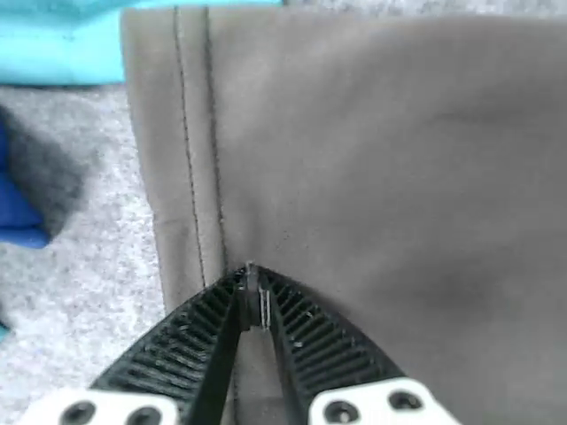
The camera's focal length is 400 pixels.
what is distance of the teal shirt at 53,43 to the camera Roughly 0.098 meters from the viewpoint.
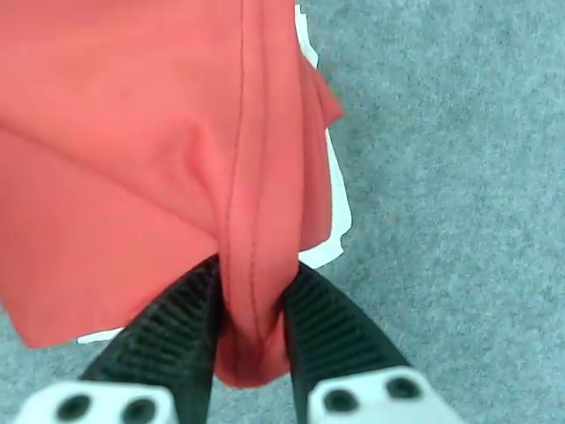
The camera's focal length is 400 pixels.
what is distance of point 453,56 to the camera Roughly 0.238 meters from the viewpoint.
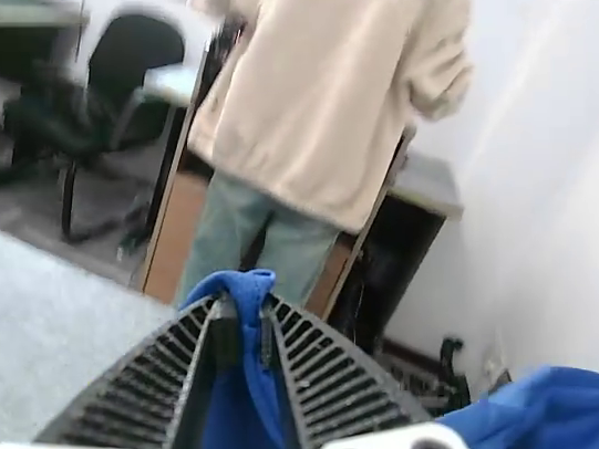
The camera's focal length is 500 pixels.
what is distance of point 448,380 to the camera Roughly 1.904 meters from the viewpoint.
